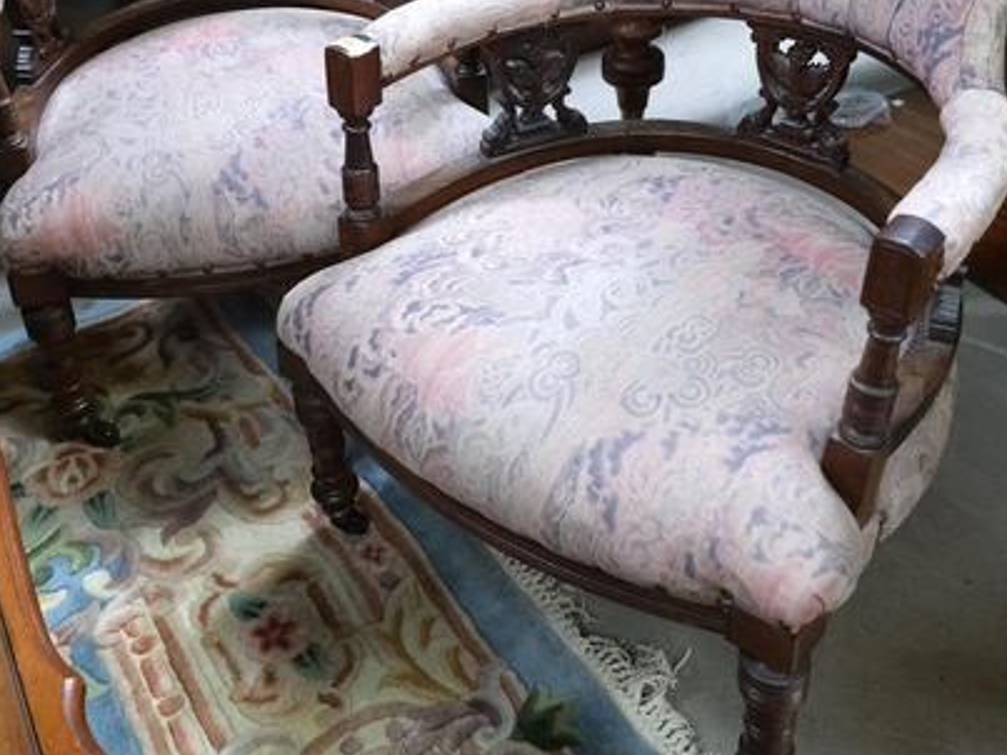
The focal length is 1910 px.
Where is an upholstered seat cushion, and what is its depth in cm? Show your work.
Position in the image: (623, 371)
Opposite edges: (298, 286), (933, 466)
Apparent span = √((933 - 298)² + (466 - 286)²) = 660 px
Real span ≈ 58.4 cm
Depth = focal length × real span / apparent span = 1910 × 58.4 / 660 = 169.0 cm
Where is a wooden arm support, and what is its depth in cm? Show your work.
Position in the image: (880, 353)
Opposite edges: (855, 518), (915, 218)
Apparent span = √((915 - 855)² + (518 - 218)²) = 306 px
Real span ≈ 24.2 cm
Depth = focal length × real span / apparent span = 1910 × 24.2 / 306 = 151.1 cm
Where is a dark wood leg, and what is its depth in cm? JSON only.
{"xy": [768, 751], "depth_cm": 164.7}
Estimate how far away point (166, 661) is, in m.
1.935
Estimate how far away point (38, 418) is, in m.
2.258
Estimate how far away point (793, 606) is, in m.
1.521
